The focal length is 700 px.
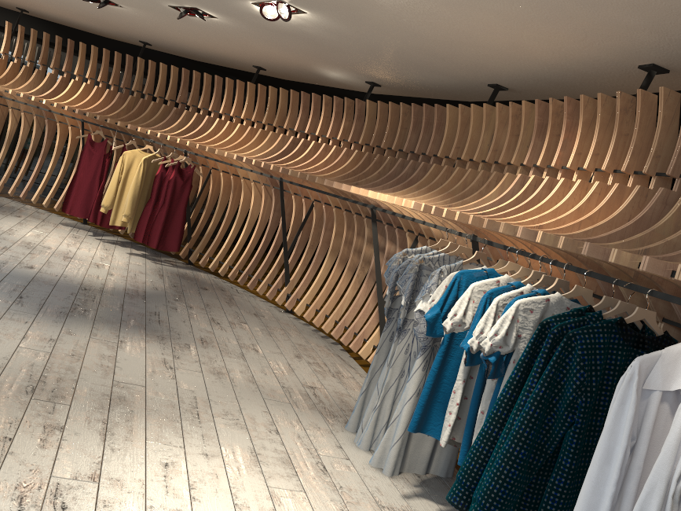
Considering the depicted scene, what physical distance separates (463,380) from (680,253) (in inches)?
46.3

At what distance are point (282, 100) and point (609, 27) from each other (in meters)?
5.28

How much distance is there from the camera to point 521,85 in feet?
19.3

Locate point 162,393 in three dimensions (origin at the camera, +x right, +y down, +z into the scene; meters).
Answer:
(-1.07, 0.83, 4.23)

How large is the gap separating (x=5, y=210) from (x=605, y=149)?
25.8ft

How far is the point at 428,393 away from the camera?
3.60m

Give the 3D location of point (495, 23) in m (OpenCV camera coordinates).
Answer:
(0.99, -1.48, 4.42)

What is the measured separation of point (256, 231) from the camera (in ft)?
28.3

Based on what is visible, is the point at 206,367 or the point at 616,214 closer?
the point at 616,214

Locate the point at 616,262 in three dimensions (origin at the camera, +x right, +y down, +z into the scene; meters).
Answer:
(1.10, 0.03, 2.75)

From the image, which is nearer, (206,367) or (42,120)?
(206,367)

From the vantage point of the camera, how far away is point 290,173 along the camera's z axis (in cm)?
707

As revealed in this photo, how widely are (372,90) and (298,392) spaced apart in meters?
4.13

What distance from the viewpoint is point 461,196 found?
5.54m

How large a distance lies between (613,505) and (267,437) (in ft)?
7.19

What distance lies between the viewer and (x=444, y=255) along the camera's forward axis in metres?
4.20

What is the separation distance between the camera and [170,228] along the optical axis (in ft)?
28.5

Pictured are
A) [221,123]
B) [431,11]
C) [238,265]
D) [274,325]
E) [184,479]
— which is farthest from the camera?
[221,123]

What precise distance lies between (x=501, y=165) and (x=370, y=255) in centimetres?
196

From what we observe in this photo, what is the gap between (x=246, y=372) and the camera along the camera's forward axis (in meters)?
5.17

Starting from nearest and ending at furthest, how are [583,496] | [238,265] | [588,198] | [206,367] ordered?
[583,496], [588,198], [206,367], [238,265]

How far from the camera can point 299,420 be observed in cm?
448

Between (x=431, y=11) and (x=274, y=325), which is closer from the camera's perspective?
(x=431, y=11)
